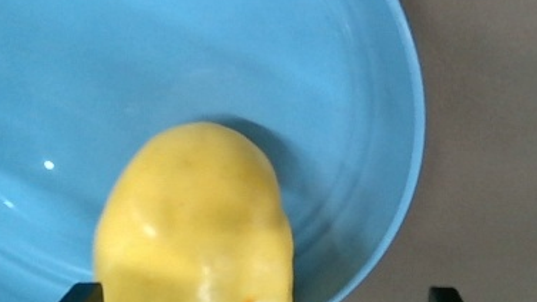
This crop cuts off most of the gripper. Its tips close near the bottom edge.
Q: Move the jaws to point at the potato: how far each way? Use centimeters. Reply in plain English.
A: You'd go 2.1 centimeters to the left and 1.6 centimeters up.
